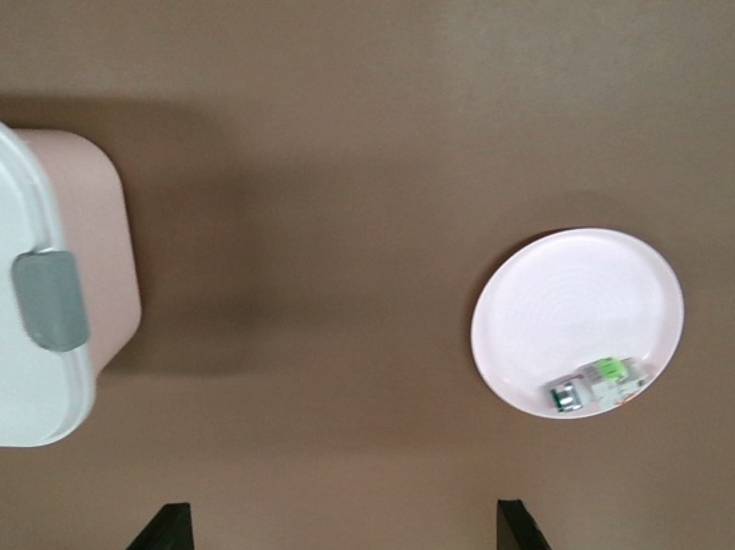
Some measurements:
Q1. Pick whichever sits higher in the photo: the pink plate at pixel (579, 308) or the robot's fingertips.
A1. the pink plate at pixel (579, 308)

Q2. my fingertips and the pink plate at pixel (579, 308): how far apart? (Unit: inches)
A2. around 14.5 in

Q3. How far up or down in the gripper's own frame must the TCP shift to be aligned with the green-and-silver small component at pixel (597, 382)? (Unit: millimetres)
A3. 28 mm down

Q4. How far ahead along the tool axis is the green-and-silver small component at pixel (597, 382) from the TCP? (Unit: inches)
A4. around 11.7 in

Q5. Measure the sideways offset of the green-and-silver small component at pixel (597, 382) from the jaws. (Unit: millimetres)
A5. 210 mm to the right

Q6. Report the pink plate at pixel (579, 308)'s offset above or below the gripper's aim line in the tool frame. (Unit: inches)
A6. 1.5 in up

